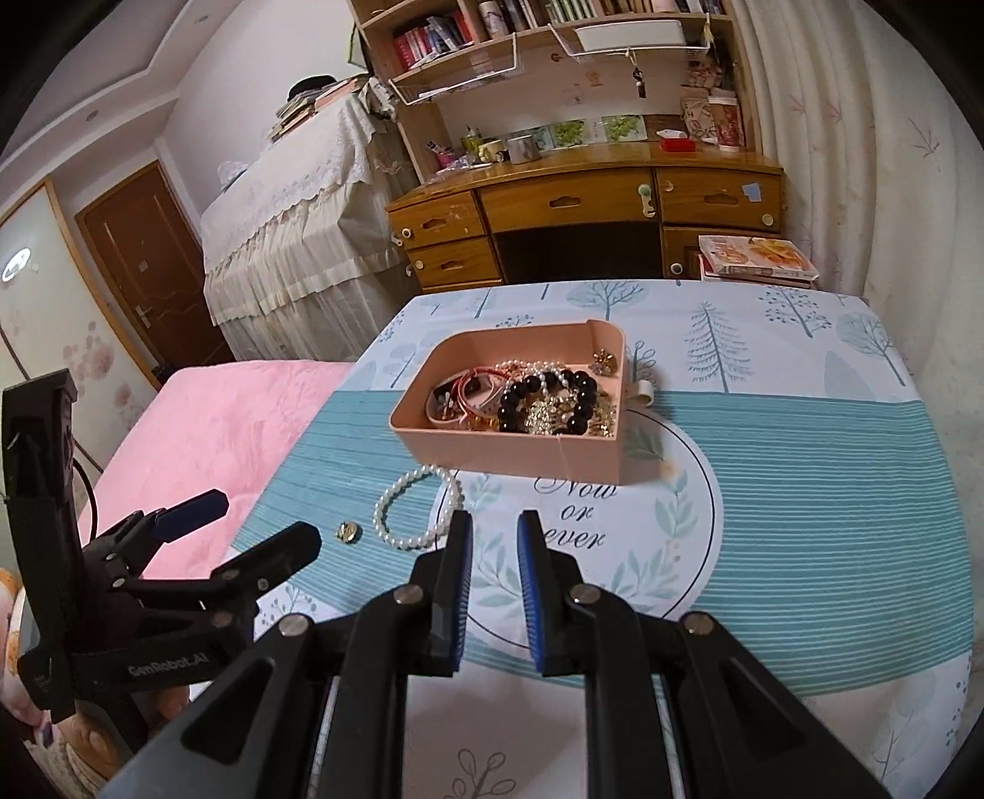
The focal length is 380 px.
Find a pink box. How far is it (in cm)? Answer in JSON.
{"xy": [582, 459], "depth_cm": 23.5}
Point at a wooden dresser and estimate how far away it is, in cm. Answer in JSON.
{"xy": [452, 225], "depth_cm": 104.0}
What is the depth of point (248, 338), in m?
1.777
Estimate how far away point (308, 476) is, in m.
0.349
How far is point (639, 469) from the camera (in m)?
0.247
